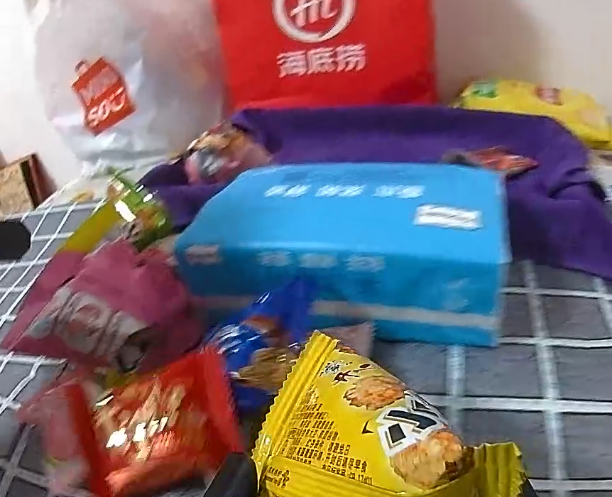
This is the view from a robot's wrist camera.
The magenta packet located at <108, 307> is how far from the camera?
~182 millimetres.

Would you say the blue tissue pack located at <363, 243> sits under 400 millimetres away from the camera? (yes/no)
Yes.

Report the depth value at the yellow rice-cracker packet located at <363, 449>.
~85 millimetres.

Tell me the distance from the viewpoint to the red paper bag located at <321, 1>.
~406 millimetres.

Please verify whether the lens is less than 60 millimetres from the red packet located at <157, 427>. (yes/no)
No.

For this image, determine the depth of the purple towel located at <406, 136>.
~426 millimetres.

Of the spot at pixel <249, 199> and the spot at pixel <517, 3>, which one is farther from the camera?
The spot at pixel <517, 3>.

